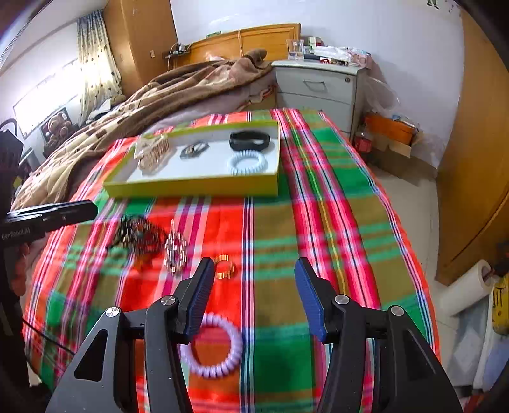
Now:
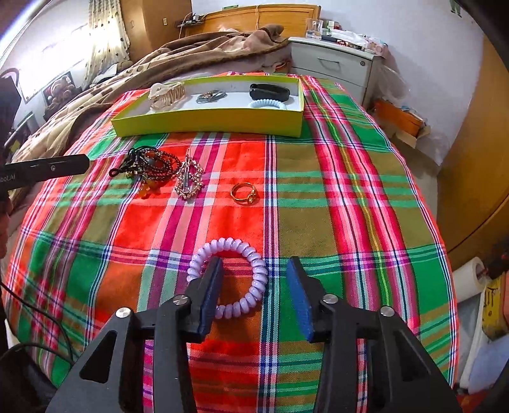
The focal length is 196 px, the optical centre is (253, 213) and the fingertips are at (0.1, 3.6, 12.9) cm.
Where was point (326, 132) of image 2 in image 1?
[305, 184]
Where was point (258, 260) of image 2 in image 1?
[235, 333]
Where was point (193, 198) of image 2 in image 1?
[180, 273]
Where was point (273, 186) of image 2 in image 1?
[250, 257]
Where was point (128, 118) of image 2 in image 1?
[116, 184]
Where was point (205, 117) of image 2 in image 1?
[187, 186]
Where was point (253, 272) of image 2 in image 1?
[231, 343]
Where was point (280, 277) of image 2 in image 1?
[254, 345]
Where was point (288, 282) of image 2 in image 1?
[261, 348]
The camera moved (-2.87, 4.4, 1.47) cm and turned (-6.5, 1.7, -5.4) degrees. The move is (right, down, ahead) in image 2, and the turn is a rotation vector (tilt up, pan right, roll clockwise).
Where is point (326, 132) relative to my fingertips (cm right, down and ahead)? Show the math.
In image 1: (305, 184)
Lens distortion: too large to triangulate
Estimated depth ≈ 21.4 cm
Right of the camera ≈ 9.0 cm
Down from the camera ≈ -9.9 cm
From the fingertips = (right, down, depth) - fingertips = (9.0, -9.9, 21.4) - (0.1, 3.6, 12.9) = (8.9, -13.5, 8.5) cm
Would the fingertips close on that exact spot? no
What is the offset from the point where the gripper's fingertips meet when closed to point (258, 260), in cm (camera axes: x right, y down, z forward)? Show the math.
In image 1: (235, 333)
Lens distortion: too large to triangulate
Estimated depth ≈ 12.2 cm
Right of the camera = (x - centre x) × depth / focal length = (258 - 253) × 12.2 / 196 = 0.3 cm
Down from the camera = (y - centre y) × depth / focal length = (260 - 213) × 12.2 / 196 = 2.9 cm
From the fingertips = (right, down, depth) - fingertips = (0.3, 2.9, 12.2) - (0.1, 3.6, 12.9) = (0.2, -0.7, -0.7) cm
Would the fingertips close on that exact spot? yes
